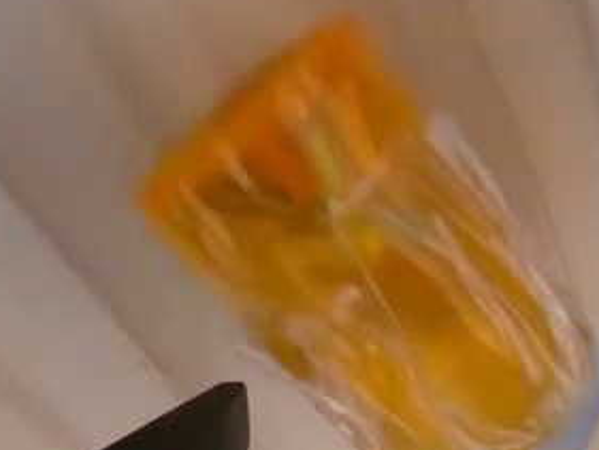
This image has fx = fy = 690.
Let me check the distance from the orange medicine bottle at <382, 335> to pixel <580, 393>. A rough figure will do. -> 47 millimetres
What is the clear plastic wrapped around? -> The orange and yellow object
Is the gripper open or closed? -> Can't tell; only one dark tip shows
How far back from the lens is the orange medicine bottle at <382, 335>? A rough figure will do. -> 116 millimetres
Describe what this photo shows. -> A blurry close-up shows an orange and yellow object with shiny clear plastic wrapped around much of it. It is on a pale surface with faint lines running across it. A dark tip pokes in at the bottom edge.
